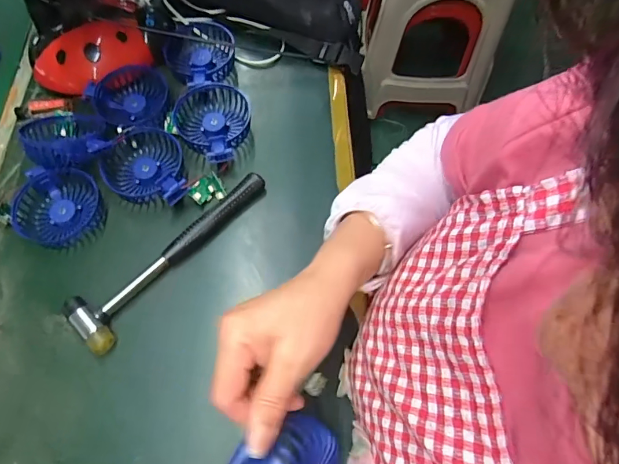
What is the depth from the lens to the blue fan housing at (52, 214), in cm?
46.8
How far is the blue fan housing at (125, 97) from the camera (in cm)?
51.5
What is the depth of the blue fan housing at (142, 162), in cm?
48.1
